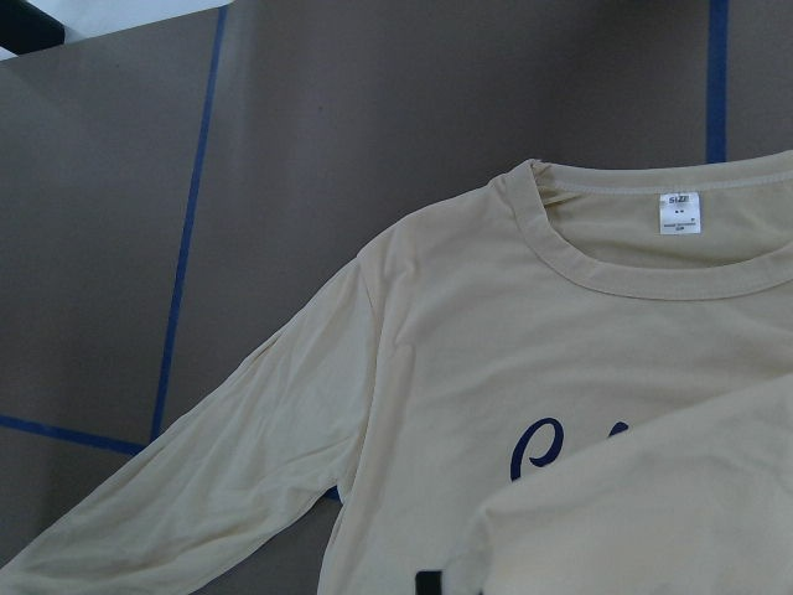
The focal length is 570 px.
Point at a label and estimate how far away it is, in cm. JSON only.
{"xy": [682, 217], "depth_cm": 32.6}
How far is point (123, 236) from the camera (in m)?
0.52
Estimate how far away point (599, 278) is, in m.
0.34
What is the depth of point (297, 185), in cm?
45.0
